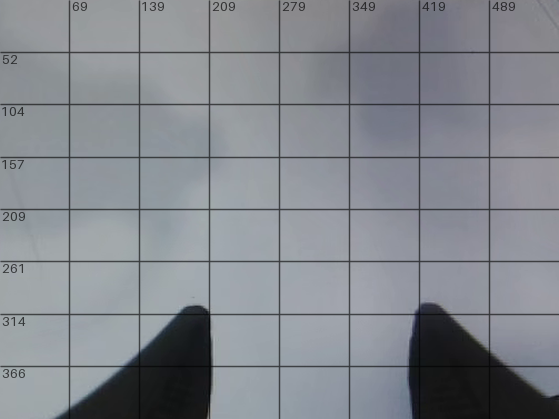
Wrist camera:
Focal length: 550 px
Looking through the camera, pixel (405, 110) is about 10.7 inches away.
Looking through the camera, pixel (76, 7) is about 9.7 inches away.
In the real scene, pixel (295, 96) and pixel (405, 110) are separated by 2.2 inches, point to point.
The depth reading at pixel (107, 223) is 10.1 inches.
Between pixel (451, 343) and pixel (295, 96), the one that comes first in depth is pixel (451, 343).
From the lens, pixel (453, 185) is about 11.0 inches away.
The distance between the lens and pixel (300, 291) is 10.8 inches.
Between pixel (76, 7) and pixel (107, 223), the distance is 3.9 inches.
